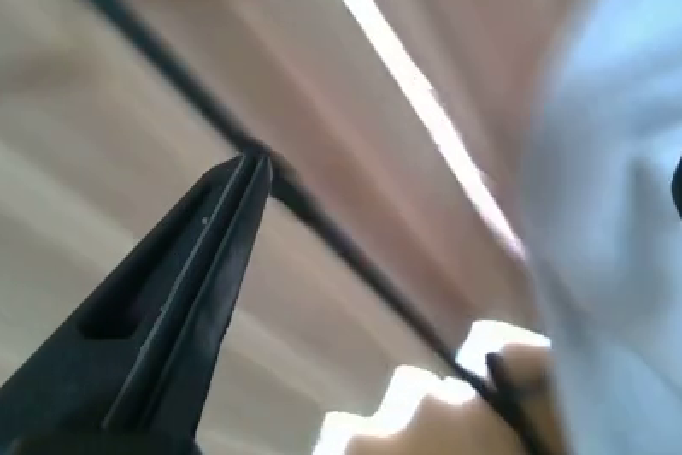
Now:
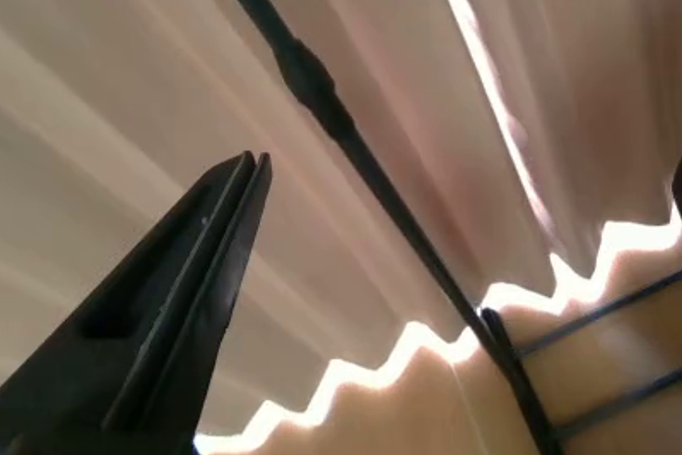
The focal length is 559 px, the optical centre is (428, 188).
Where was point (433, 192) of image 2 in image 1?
[416, 246]
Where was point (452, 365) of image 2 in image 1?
[454, 410]
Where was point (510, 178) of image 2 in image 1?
[487, 227]
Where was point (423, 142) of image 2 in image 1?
[399, 202]
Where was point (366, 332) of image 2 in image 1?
[361, 380]
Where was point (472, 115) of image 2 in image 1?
[442, 174]
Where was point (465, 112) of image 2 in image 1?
[435, 171]
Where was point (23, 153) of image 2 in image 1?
[24, 249]
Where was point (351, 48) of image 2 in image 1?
[321, 125]
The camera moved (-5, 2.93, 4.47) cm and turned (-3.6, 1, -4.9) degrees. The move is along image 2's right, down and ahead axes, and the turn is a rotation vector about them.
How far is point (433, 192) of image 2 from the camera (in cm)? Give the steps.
Match in image 1: (416, 246)
Lens distortion: small
Without the rotation = (416, 246) rotated by (3.6, -1, 4.9) degrees = (403, 209)
Shift in x = 403 - 433 = -30 px
Pixels from centre = 403 - 428 = -25 px
Depth = (focal length × move right - pixels from centre × move ahead) / shift = (559 × (-5) - (-25) × 4.47) / (-30) = (-2795 - (-111.75)) / (-30) = -2683.25 / (-30) = 89.4 cm
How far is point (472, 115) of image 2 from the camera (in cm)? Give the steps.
Match in image 1: (442, 174)
Lens distortion: small
Without the rotation = (442, 174) rotated by (3.6, -1, 4.9) degrees = (435, 140)
Shift in x = 435 - 472 = -37 px
Pixels from centre = 435 - 428 = 7 px
Depth = (focal length × move right - pixels from centre × move ahead) / shift = (559 × (-5) - 7 × 4.47) / (-37) = (-2795 - 31.29) / (-37) = -2826.29 / (-37) = 76.4 cm
